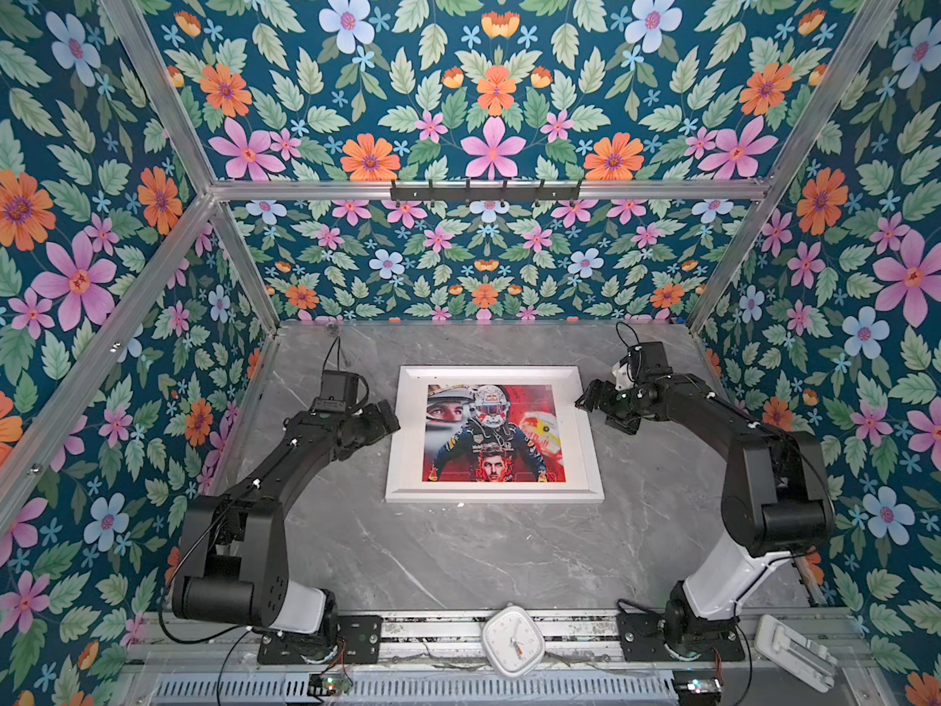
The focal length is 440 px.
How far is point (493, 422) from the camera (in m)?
1.02
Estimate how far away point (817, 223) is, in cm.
84.6
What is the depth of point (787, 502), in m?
0.50
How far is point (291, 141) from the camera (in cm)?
87.4
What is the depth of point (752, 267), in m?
1.04
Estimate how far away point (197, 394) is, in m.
0.94
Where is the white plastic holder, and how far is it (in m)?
(777, 640), 0.728 m
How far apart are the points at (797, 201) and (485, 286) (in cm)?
68.5
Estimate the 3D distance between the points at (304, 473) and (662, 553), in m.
0.68
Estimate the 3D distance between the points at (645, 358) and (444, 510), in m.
0.48
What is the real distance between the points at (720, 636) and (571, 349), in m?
0.68
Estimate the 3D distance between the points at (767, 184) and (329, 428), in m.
0.99
